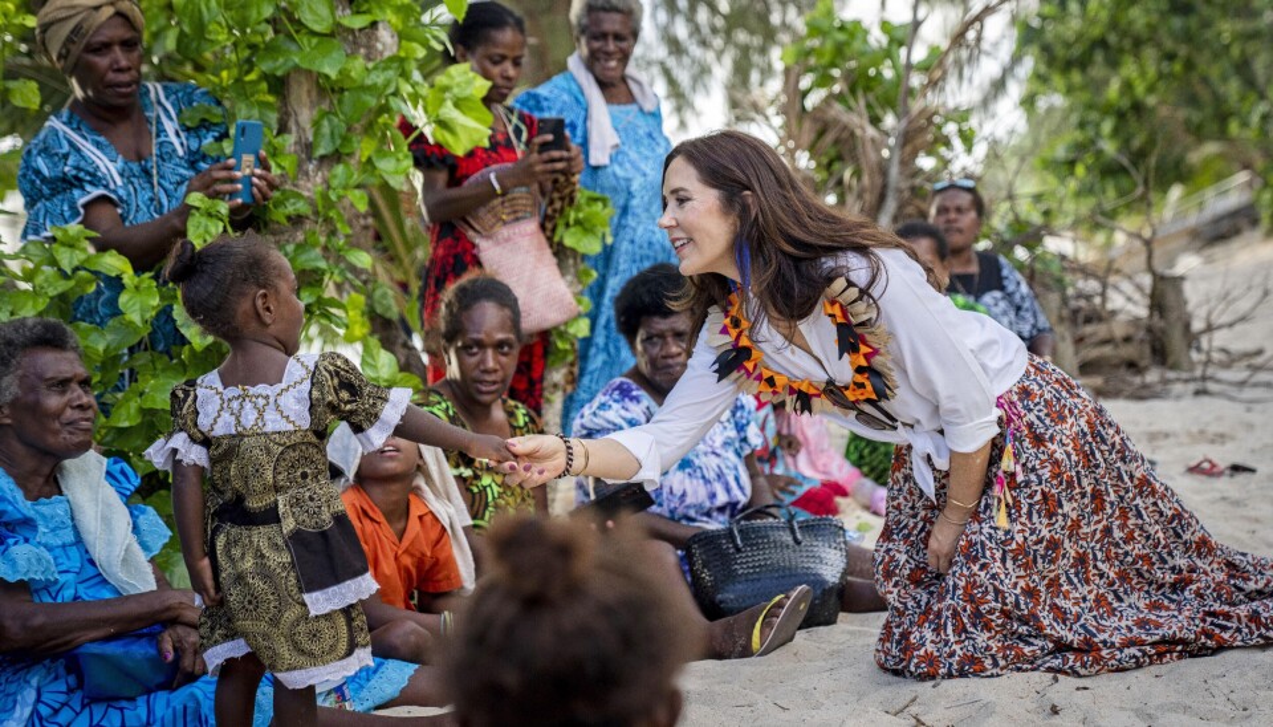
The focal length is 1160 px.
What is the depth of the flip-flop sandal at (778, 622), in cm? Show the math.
Endpoints: (798, 586), (762, 655)
Physical size ≈ 22.7 cm
Size in pixels = sqrt((798 - 762)^2 + (655 - 586)^2) = 78 px
Distance from the camera = focal length * physical size / size in pixels = 1160 * 22.7 / 78 = 337.6 cm
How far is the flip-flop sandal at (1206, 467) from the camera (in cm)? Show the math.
Endpoints: (1187, 466), (1226, 472)
Physical size ≈ 17.3 cm
Size in pixels = sqrt((1226 - 1187)^2 + (472 - 466)^2) = 39 px
Distance from the camera = focal length * physical size / size in pixels = 1160 * 17.3 / 39 = 514.6 cm
